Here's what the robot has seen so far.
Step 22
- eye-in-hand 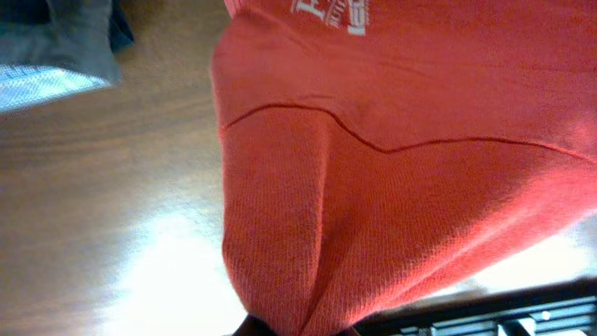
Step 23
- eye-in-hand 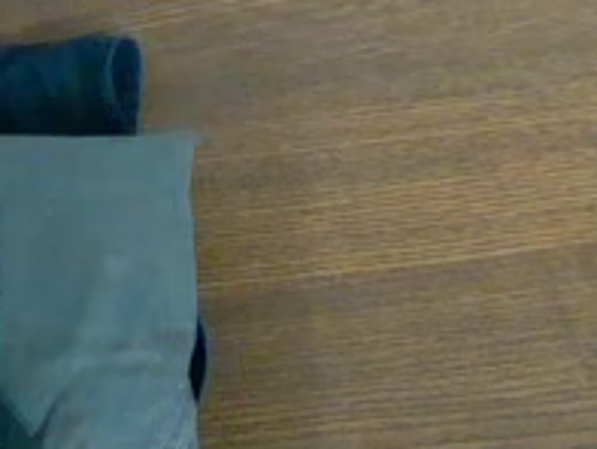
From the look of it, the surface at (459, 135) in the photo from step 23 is 391mm from the camera.
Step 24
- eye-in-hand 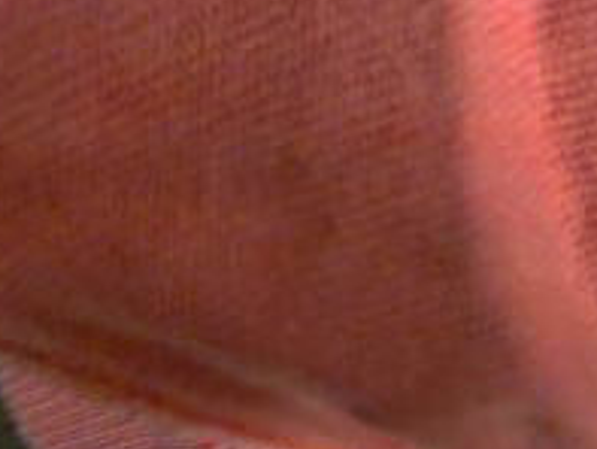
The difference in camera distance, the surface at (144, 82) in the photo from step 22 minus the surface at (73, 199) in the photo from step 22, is -46mm.
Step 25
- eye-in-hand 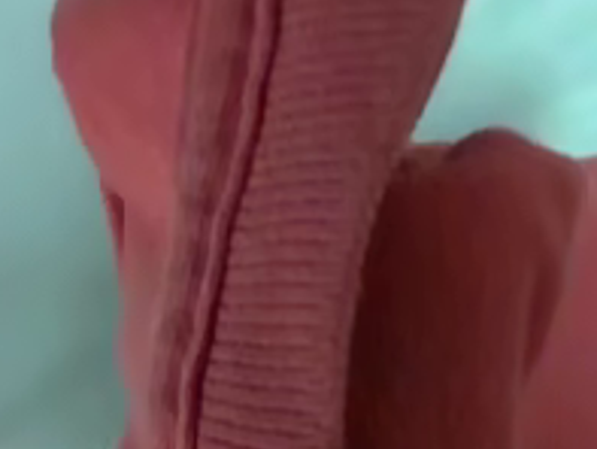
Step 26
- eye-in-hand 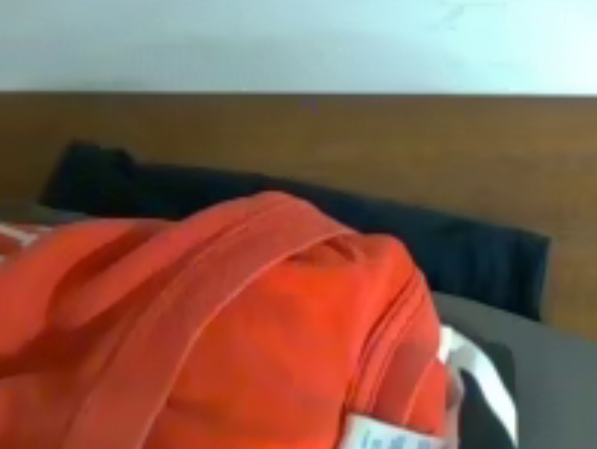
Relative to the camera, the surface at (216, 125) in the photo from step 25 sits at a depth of 81mm.
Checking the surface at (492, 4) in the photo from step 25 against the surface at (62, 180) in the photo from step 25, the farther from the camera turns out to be the surface at (62, 180) in the photo from step 25.
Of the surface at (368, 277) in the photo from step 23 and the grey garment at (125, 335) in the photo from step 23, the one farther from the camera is the surface at (368, 277) in the photo from step 23.
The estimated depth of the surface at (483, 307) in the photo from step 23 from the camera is 374mm.
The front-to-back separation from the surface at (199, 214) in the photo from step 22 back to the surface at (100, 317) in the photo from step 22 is 59mm.
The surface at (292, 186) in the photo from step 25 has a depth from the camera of 78mm.
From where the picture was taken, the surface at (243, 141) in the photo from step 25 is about 79mm away.
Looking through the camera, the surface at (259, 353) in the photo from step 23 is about 383mm away.
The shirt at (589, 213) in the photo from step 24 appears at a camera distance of 84mm.
